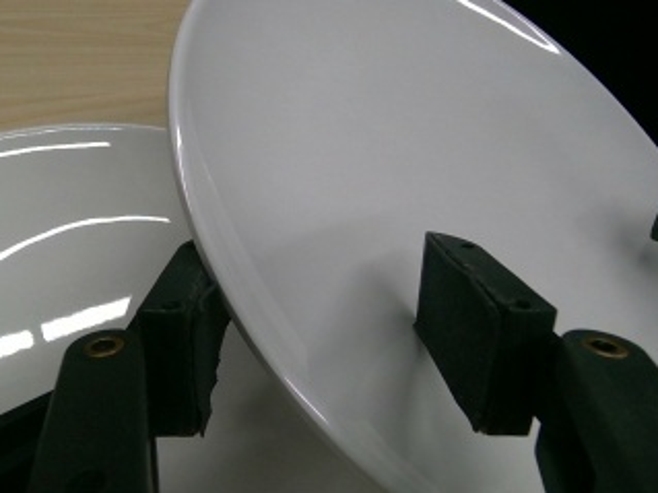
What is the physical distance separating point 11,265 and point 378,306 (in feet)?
0.369

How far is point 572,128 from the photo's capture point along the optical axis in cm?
20.0

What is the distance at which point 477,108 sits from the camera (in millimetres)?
188

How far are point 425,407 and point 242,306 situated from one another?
0.135 feet

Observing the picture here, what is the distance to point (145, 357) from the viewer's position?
0.069m

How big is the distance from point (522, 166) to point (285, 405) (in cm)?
13.0

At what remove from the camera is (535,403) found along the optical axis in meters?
0.073

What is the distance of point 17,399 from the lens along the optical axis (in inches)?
4.41

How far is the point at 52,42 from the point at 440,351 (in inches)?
8.91

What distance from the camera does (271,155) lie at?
0.354 ft

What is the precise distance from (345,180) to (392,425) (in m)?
0.065

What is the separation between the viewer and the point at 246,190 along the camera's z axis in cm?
9.8

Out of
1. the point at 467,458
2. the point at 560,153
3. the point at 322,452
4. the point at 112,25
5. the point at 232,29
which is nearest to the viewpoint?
the point at 467,458

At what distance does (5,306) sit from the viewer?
0.403 feet

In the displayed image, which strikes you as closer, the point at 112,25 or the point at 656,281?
the point at 656,281

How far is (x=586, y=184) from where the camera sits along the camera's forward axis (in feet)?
0.628

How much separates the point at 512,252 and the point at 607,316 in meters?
0.039

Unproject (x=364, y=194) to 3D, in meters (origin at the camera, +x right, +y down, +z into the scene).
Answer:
(0.009, -0.014, 0.126)

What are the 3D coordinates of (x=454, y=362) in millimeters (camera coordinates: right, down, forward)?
(23, 21, 84)

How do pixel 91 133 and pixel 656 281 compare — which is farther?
pixel 656 281

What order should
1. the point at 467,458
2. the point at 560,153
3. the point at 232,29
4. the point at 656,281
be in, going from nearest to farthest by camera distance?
the point at 467,458 < the point at 232,29 < the point at 656,281 < the point at 560,153

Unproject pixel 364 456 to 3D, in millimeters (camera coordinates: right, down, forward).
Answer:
(6, 35, 74)
